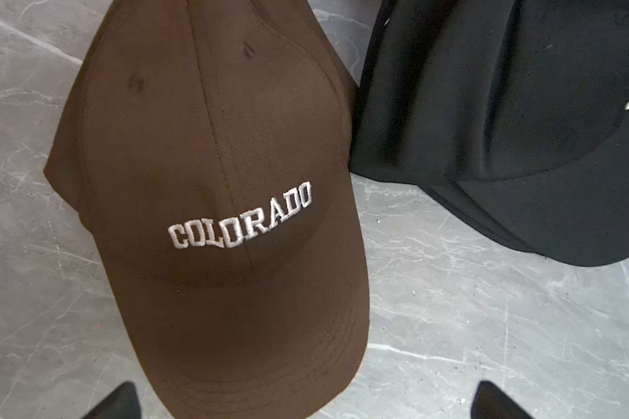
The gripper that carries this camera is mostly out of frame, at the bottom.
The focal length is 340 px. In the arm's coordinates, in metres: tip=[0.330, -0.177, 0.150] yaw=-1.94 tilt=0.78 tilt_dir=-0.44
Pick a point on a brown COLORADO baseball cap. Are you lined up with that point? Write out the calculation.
Brown COLORADO baseball cap: pixel (196, 165)
Going straight down, the gripper lands at: (298, 360)
Error right in the picture ≈ -0.046 m
Error up in the picture ≈ 0.079 m
Picture right, in the arm's axes = (cos(yaw), sin(yaw)) = (cos(-1.94), sin(-1.94)) = (-0.361, -0.933)
Picture up, in the arm's axes = (-sin(yaw), cos(yaw)) = (0.933, -0.361)
Move = error right · picture right + error up · picture up = -0.046 · (-0.361, -0.933) + 0.079 · (0.933, -0.361) = (0.090, 0.014) m
Goal = tip + move = (0.330, -0.177) + (0.090, 0.014) = (0.420, -0.163) m
Distance to move = √(0.090² + 0.014²) = 0.091 m
Lined up (within 0.02 m)? 0.091 ≥ 0.02, so no
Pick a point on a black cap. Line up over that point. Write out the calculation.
Black cap: pixel (517, 118)
Going straight down, the gripper lands at: (298, 360)
Error right in the picture ≈ 0.122 m
Error up in the picture ≈ 0.121 m
Picture right, in the arm's axes = (cos(yaw), sin(yaw)) = (cos(-1.94), sin(-1.94)) = (-0.361, -0.933)
Picture up, in the arm's axes = (-sin(yaw), cos(yaw)) = (0.933, -0.361)
Move = error right · picture right + error up · picture up = 0.122 · (-0.361, -0.933) + 0.121 · (0.933, -0.361) = (0.069, -0.158) m
Goal = tip + move = (0.330, -0.177) + (0.069, -0.158) = (0.399, -0.335) m
Distance to move = √(0.069² + (-0.158)²) = 0.172 m
Lined up already (within 0.02 m)? 0.172 ≥ 0.02, so no
